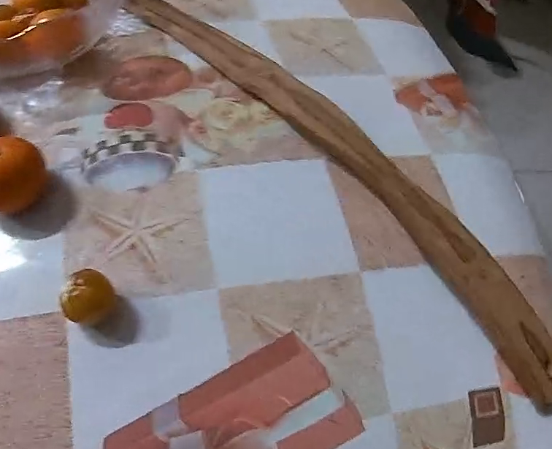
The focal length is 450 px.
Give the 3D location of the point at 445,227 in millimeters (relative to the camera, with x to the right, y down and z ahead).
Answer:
(83, -3, 210)

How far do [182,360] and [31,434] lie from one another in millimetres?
70

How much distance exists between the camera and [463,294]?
0.650ft

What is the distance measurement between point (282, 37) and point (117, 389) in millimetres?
238

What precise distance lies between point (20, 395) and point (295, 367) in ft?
0.379

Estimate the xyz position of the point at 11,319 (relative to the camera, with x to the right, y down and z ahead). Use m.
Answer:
(-0.114, 0.038, 0.167)

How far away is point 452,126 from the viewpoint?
262mm

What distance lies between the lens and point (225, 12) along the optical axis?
0.294 m

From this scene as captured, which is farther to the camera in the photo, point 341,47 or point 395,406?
point 341,47

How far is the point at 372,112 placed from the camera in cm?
25.7

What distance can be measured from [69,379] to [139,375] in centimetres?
3.0

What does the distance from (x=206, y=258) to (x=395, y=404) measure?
0.339ft

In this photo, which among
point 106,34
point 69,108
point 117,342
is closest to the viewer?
point 117,342

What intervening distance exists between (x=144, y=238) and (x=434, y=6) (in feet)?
4.784

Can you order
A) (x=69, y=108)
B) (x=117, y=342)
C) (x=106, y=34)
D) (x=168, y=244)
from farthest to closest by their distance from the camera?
1. (x=106, y=34)
2. (x=69, y=108)
3. (x=168, y=244)
4. (x=117, y=342)

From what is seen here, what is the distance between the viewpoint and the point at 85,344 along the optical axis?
16.7 cm

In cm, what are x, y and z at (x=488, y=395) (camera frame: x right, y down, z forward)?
(10.4, 6.9, 18.3)

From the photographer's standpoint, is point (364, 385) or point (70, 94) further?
point (70, 94)

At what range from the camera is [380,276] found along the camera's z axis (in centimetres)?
20.4

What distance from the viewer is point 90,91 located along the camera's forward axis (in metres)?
0.240

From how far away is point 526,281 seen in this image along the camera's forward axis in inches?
8.50

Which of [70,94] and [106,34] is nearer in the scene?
[70,94]

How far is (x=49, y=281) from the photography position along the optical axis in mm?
179
